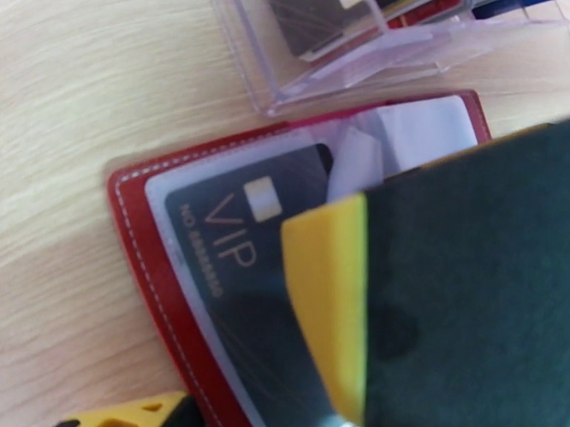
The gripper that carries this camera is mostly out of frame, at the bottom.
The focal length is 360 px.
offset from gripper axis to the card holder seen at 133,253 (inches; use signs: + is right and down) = (-2.1, -1.7)
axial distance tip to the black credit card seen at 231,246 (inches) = 0.9
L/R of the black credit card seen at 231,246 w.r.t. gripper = left
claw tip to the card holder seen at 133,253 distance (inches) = 2.7
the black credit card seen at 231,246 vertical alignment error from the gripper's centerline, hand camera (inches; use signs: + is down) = -1.6
